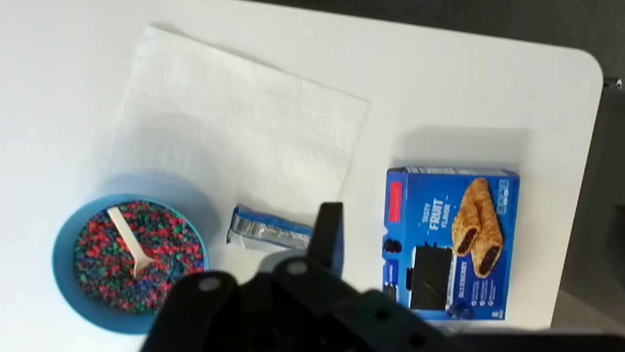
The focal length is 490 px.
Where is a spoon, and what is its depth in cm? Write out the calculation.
Pixel: (142, 260)
Edges: (119, 208), (144, 268)
Size in the image = sqrt((144 - 119)**2 + (268 - 208)**2) = 65 px
Actual size ~ 8.1 cm
Distance from the camera = focal length * actual size / size in the image = 490 * 8.1 / 65 = 61.1 cm
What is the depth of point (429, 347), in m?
0.083
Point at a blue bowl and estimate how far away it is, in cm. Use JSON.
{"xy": [113, 320], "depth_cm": 59.0}
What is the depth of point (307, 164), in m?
0.623
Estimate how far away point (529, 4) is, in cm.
133.1
